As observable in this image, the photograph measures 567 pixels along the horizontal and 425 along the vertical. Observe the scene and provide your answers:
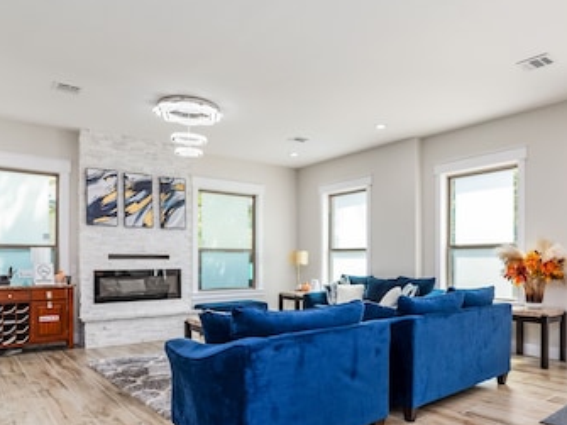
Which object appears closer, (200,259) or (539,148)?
(539,148)

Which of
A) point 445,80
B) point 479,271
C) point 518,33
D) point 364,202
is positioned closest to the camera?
point 518,33

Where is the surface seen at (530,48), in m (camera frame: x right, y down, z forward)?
(2.10, -1.38, 3.64)

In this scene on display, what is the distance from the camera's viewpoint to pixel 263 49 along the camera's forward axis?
3.96 meters

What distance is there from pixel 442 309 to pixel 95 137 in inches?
212

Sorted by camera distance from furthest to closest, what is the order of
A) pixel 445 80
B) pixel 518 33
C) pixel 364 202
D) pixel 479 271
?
pixel 364 202, pixel 479 271, pixel 445 80, pixel 518 33

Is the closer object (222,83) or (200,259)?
(222,83)

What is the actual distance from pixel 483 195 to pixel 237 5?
4023 mm

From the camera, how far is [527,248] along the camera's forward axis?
4.96 m

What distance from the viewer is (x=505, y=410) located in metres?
3.11

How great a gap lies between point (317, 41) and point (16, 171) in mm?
4765

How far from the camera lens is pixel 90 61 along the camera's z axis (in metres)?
4.40

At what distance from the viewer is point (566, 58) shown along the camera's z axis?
148 inches

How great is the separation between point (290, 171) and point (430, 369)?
611cm

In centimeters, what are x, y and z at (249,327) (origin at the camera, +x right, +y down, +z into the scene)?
(-17, 65, 247)

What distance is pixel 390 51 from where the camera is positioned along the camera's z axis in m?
3.85

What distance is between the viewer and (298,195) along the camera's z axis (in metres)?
8.83

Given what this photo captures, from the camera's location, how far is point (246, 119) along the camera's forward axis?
5909mm

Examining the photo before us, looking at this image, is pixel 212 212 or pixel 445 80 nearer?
pixel 445 80

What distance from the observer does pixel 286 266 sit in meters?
8.64

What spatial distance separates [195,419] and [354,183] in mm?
5418

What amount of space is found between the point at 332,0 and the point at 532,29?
1582mm

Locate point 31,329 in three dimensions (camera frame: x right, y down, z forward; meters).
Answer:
(-3.03, 1.48, 5.87)
